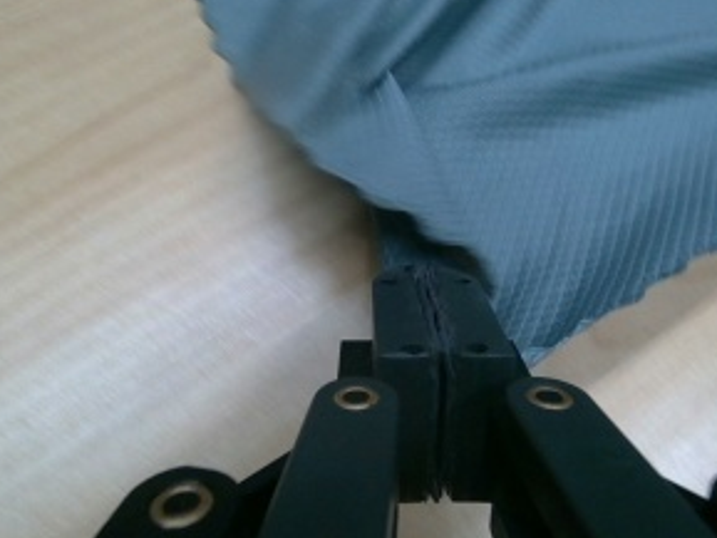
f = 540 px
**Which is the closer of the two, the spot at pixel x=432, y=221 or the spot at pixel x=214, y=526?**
spot at pixel x=214, y=526

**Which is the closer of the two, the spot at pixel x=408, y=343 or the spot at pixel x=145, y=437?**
spot at pixel x=408, y=343

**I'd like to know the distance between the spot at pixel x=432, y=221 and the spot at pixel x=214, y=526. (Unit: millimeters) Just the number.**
83

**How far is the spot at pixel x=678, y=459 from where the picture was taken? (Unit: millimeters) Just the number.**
116

